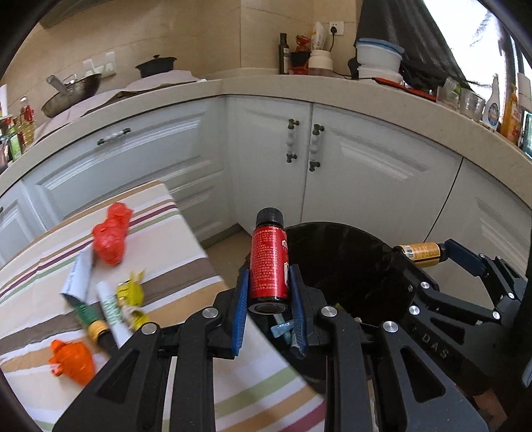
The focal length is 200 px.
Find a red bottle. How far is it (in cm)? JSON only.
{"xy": [268, 297], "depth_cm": 10.1}
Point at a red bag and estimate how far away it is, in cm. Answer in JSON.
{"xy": [109, 234], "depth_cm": 17.9}
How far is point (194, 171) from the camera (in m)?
0.742
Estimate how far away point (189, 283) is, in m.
0.183
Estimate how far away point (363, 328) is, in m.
0.071
